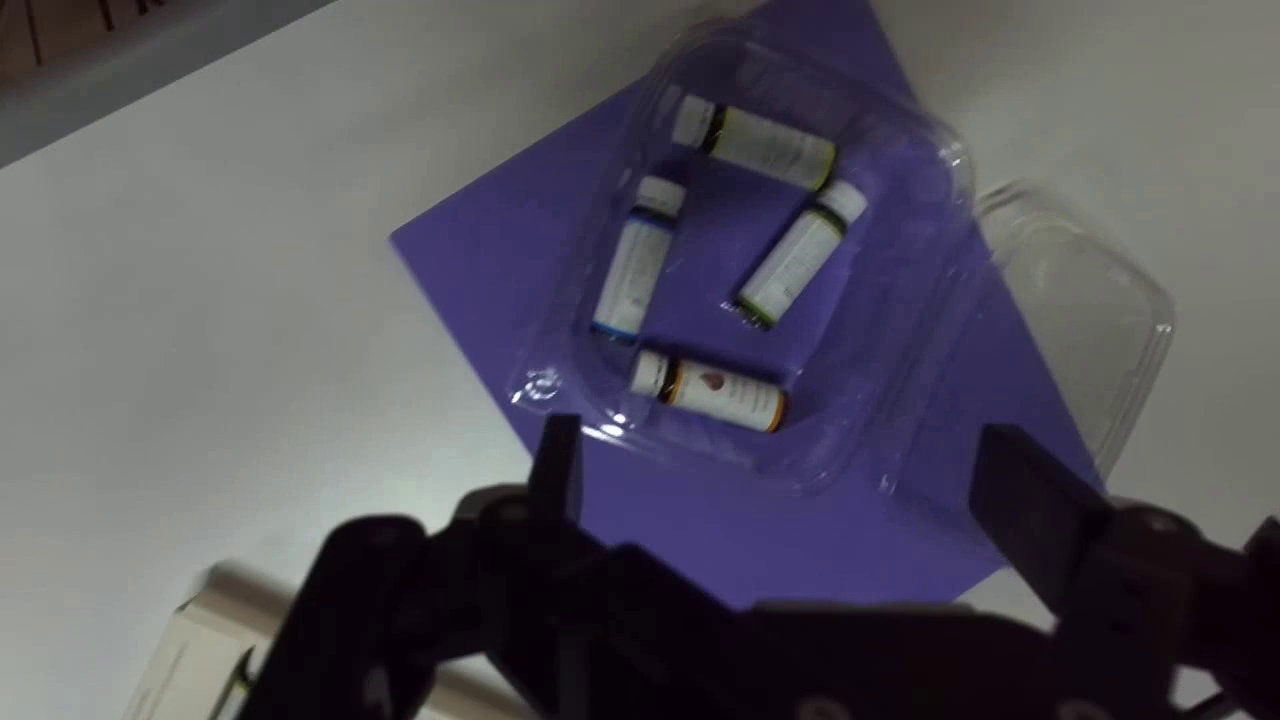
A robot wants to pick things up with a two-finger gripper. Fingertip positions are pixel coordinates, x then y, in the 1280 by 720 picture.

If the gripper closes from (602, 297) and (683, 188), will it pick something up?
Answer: No

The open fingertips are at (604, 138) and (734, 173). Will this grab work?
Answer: No

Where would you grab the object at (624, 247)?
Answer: [[590, 251], [678, 277]]

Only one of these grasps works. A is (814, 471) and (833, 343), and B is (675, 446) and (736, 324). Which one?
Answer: B

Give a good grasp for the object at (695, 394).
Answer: [[691, 427], [718, 345]]

